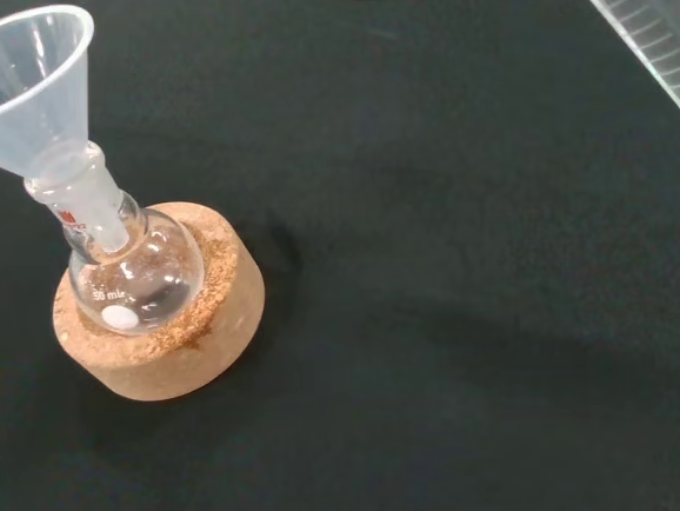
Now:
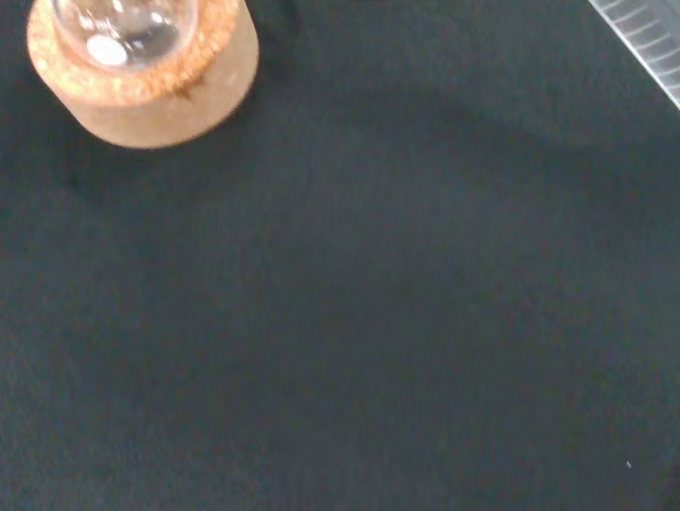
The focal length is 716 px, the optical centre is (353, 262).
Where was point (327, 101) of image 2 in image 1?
[331, 329]
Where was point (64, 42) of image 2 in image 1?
[83, 315]
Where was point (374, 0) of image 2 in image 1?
[366, 230]
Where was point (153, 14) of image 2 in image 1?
[165, 275]
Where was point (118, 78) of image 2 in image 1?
[132, 339]
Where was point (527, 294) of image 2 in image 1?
[557, 504]
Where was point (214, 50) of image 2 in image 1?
[217, 300]
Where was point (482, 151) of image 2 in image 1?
[486, 356]
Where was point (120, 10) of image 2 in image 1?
[132, 278]
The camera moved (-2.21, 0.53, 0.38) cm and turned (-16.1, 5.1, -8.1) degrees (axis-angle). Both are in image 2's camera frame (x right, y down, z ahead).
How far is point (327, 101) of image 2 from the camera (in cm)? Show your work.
Same point in image 1: (331, 329)
Lens distortion: small
Corrected for the turn = (331, 329) rotated by (16.1, -5.1, 8.1) degrees = (271, 118)
Shift in x = 271 - 327 = -56 px
Pixels from centre = 271 - 353 = -82 px
Depth = (focal length · move right - pixels from centre · move ahead) / shift = (716 · (-2.21) - (-82) · 0.38) / (-56) = (-1582.36 - (-31.16)) / (-56) = -1551.2 / (-56) = 27.7 cm
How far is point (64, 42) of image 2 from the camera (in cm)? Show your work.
Same point in image 1: (83, 315)
Lens distortion: small
Corrected for the turn = (83, 315) rotated by (16.1, -5.1, 8.1) degrees = (8, 64)
Shift in x = 8 - 64 = -56 px
Pixels from centre = 8 - 353 = -345 px
Depth = (focal length · move right - pixels from centre · move ahead) / shift = (716 · (-2.21) - (-345) · 0.38) / (-56) = (-1582.36 - (-131.1)) / (-56) = -1451.26 / (-56) = 25.9 cm
